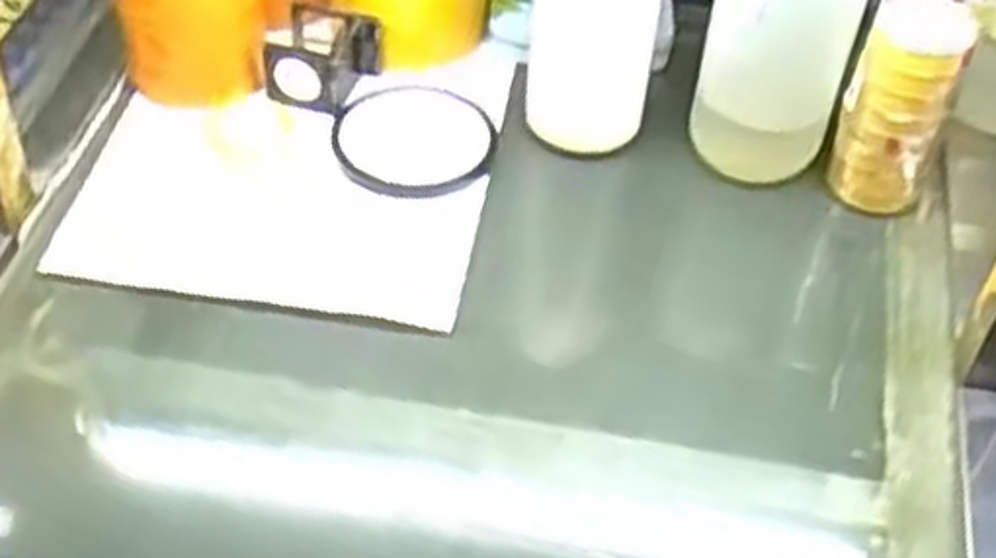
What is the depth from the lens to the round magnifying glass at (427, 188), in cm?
70.0
